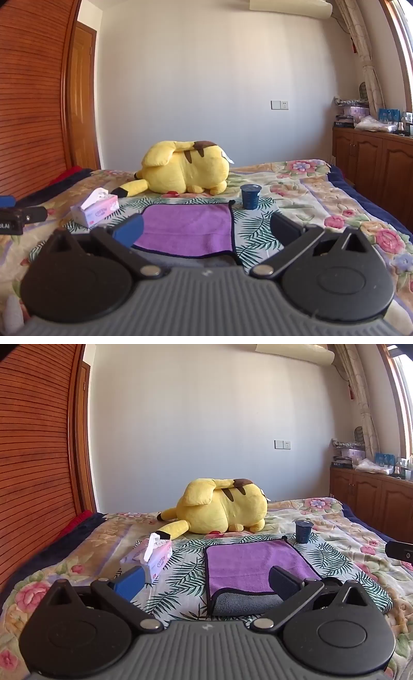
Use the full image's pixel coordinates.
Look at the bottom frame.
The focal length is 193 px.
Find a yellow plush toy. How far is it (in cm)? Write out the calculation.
Position in the image: (222, 509)
Edges: (176, 506), (267, 506)
Apparent span = 267 - 176 = 91 px
Actual span ≈ 37.5 cm
Distance from the camera = focal length × actual span / apparent span = 193 × 37.5 / 91 = 79.5 cm
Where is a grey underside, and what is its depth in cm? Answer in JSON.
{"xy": [246, 603], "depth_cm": 32.5}
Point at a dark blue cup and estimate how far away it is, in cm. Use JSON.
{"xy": [303, 531], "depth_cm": 58.1}
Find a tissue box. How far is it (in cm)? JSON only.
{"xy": [152, 558], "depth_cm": 44.3}
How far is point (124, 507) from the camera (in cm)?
177.8
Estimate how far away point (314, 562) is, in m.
0.48
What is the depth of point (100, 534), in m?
0.70
